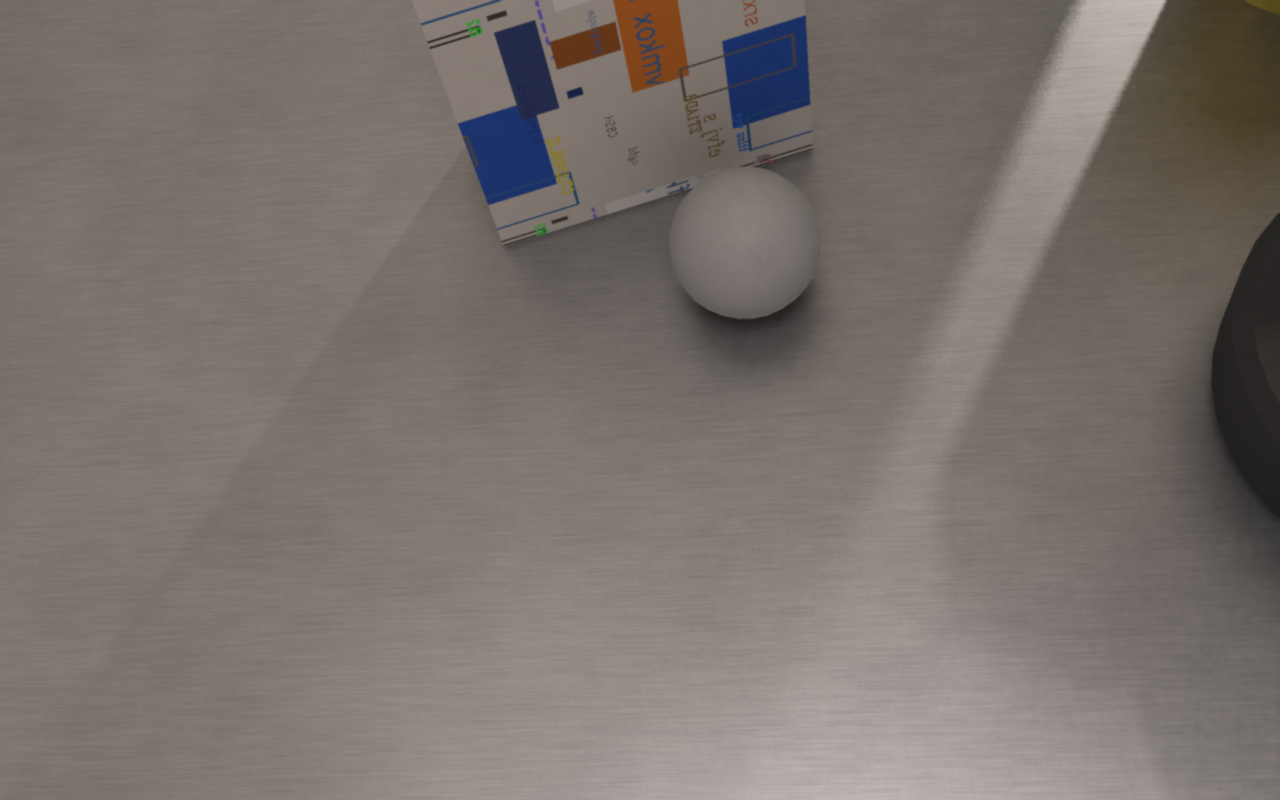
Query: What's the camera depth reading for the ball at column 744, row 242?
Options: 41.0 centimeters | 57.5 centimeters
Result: 41.0 centimeters
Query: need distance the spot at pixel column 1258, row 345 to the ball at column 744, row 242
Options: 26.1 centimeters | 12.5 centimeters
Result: 12.5 centimeters
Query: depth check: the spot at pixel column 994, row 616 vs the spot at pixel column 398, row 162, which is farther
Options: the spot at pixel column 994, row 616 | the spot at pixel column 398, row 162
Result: the spot at pixel column 398, row 162
